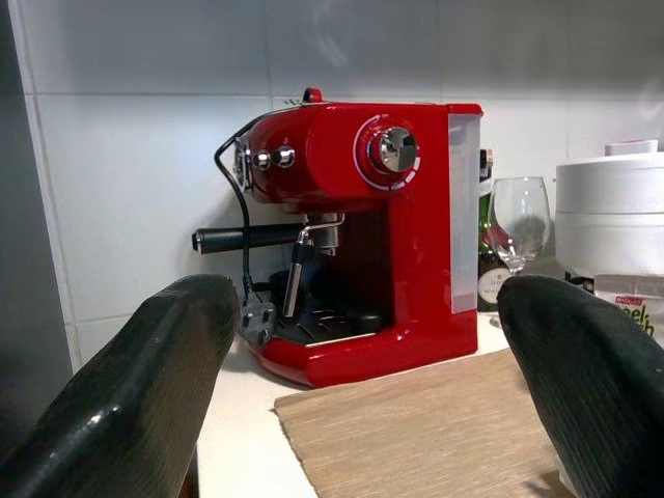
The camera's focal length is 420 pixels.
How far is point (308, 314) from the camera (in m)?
0.517
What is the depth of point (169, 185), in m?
0.552
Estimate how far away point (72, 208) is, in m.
0.514
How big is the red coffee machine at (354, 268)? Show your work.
Actual span ≈ 26.7 cm
Opposite edges: (352, 380), (358, 103)
Span in pixels = √((358 − 352)² + (380 − 103)²) = 277 px
